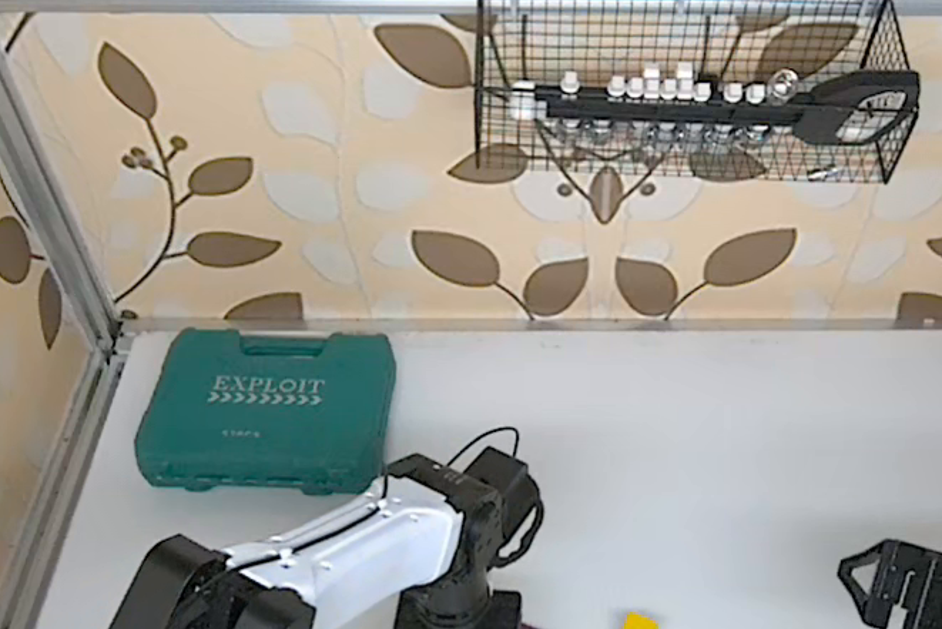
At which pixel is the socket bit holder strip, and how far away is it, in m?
(653, 106), 0.837 m
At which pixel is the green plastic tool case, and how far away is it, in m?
(220, 408), 1.099 m
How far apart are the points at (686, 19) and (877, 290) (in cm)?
44.2
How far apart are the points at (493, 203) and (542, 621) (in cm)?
45.7
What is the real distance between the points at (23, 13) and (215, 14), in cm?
18.0
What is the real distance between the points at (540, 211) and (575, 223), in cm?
4.0
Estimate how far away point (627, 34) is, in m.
0.957
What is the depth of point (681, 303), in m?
1.247
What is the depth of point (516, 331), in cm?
125.1
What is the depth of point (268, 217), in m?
1.142
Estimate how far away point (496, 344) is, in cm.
122.3
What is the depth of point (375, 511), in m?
0.647
